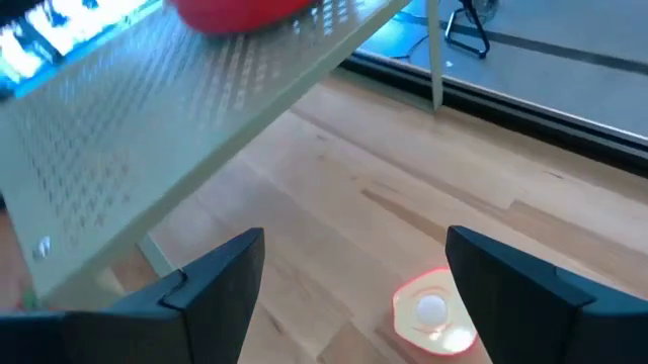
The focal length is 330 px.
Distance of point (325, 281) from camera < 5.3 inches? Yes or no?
no
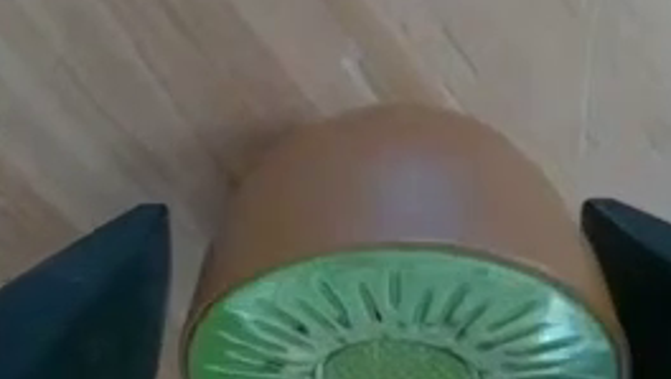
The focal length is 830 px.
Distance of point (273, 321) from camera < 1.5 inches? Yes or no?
no
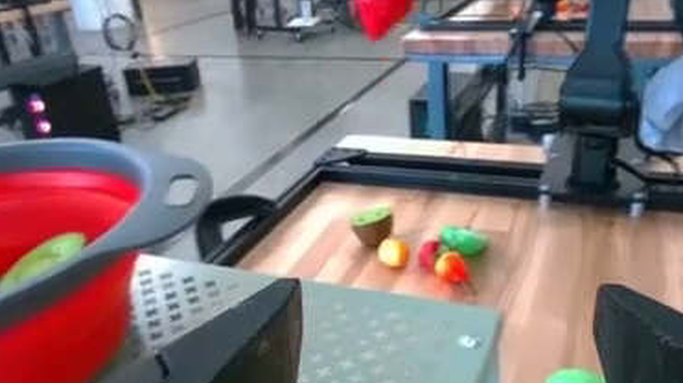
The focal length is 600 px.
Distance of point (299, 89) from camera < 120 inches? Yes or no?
no
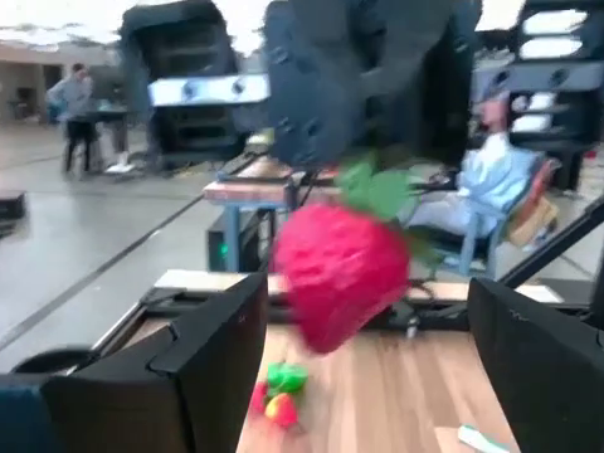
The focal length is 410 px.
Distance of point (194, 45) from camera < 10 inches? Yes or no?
yes
